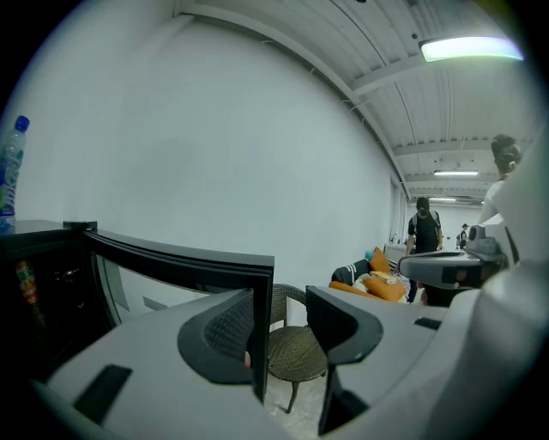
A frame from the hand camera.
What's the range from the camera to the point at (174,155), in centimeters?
46.8 cm
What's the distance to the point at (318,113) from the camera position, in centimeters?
97.8 cm
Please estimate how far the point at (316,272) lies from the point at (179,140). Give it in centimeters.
125.2 cm
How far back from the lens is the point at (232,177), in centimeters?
62.7 cm
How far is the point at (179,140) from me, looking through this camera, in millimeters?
470 mm
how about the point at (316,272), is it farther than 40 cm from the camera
yes
